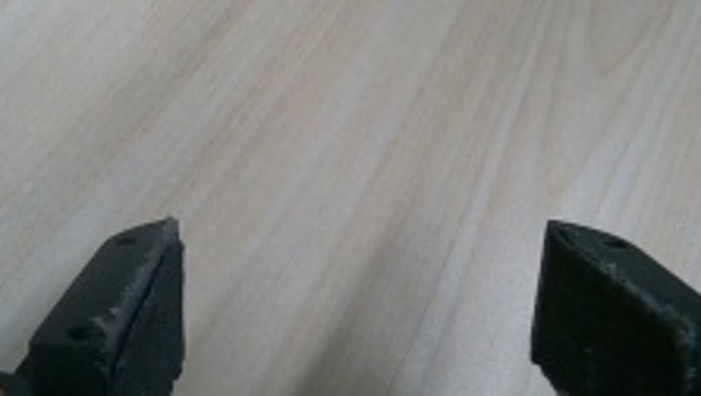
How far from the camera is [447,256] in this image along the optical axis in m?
0.140

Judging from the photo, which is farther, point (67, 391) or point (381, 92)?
point (381, 92)

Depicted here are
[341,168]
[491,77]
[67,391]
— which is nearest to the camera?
[67,391]

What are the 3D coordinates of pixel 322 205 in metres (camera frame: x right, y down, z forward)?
(-0.006, 0.002, 0.137)

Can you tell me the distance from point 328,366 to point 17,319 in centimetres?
5.5

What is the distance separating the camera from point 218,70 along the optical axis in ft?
0.468

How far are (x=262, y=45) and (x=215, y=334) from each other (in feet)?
0.212

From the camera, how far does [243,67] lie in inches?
5.70

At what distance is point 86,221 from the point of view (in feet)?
0.398

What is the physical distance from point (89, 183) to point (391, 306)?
2.44 inches

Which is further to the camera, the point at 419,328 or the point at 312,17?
the point at 312,17

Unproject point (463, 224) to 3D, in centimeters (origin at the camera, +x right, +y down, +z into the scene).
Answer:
(2.3, 0.6, 14.4)

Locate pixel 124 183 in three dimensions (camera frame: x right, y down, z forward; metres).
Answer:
(-0.043, -0.003, 0.127)

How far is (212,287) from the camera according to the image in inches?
4.86

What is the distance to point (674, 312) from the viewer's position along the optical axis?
0.234 ft

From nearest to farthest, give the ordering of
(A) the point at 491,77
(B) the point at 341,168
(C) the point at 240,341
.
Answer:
1. (C) the point at 240,341
2. (B) the point at 341,168
3. (A) the point at 491,77

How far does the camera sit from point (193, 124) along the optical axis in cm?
13.6

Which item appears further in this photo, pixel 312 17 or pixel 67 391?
pixel 312 17

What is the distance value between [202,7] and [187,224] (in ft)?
0.168

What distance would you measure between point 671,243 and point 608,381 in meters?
0.089

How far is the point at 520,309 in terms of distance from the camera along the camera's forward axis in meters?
0.140

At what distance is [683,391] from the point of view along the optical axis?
6.7 centimetres
